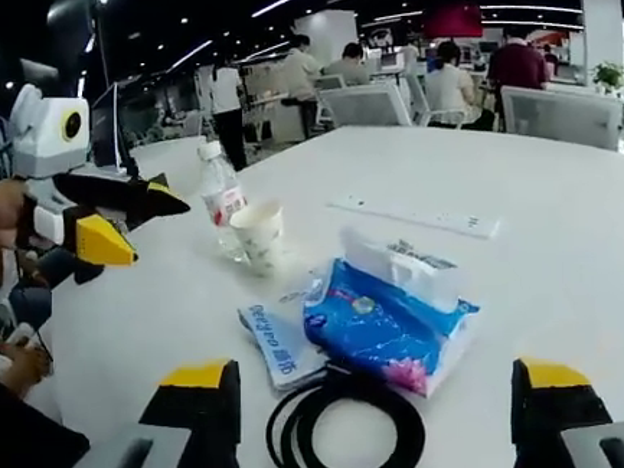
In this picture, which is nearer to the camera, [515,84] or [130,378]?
[130,378]

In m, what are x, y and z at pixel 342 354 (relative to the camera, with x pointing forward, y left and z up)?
(0.239, -0.022, -0.100)

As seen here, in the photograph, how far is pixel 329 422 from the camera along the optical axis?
216mm

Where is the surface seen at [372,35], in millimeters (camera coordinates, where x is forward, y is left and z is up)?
(3232, -660, 2530)

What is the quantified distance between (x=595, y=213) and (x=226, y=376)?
0.555 m

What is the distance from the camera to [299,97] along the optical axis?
338.9 centimetres

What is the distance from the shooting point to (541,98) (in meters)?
0.737

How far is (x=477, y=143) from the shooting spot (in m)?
0.743

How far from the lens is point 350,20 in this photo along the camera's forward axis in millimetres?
4699

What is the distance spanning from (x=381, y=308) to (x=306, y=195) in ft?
1.387

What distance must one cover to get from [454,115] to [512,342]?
7.581 ft

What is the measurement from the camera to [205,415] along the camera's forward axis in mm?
73

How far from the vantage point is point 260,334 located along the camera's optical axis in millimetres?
286

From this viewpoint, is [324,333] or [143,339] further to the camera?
[143,339]

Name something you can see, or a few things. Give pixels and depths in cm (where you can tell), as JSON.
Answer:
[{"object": "black cable coil", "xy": [348, 437]}, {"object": "blue tissue pack", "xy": [389, 327], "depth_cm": 22.9}]

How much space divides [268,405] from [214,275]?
24.8 cm

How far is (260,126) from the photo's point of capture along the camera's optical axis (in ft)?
14.639

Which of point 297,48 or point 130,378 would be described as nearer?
point 130,378
